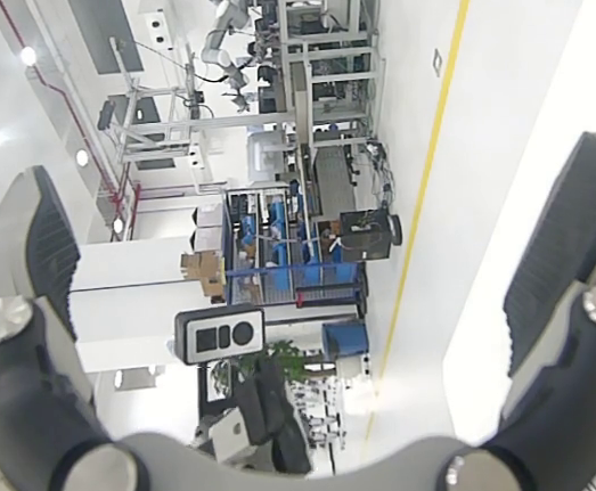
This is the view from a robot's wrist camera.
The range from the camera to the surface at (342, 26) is 404 centimetres.
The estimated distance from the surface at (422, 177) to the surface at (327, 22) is 176 centimetres.
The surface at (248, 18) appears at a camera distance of 394 centimetres.
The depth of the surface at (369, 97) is 453 centimetres.
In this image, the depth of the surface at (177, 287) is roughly 624 centimetres.
